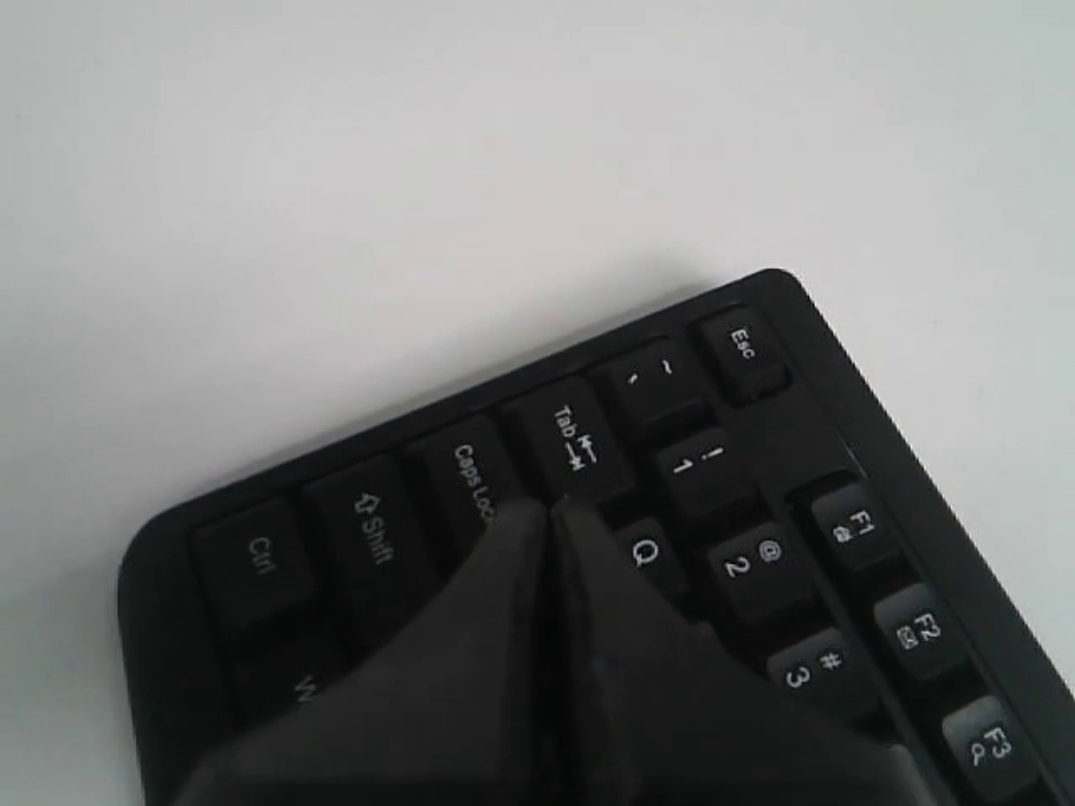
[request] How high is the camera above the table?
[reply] The camera is at 16.1 centimetres.
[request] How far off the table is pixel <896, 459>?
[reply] It's 2.0 centimetres up.
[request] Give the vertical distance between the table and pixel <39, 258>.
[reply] Its height is 0.0 centimetres.
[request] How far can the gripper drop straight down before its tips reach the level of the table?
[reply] I'd estimate 3.8 centimetres.
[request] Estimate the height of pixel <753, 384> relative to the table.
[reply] It's 2.1 centimetres up.
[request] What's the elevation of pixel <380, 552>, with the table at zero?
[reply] Its height is 1.9 centimetres.
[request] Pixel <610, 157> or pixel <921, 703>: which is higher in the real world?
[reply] Pixel <921, 703> is higher.
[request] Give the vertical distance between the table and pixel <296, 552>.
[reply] Its height is 1.8 centimetres.
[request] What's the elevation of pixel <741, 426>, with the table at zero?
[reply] Its height is 1.9 centimetres.
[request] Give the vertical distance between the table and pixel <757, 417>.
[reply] It's 1.9 centimetres up.
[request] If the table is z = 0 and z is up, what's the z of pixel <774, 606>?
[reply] Its height is 2.1 centimetres.
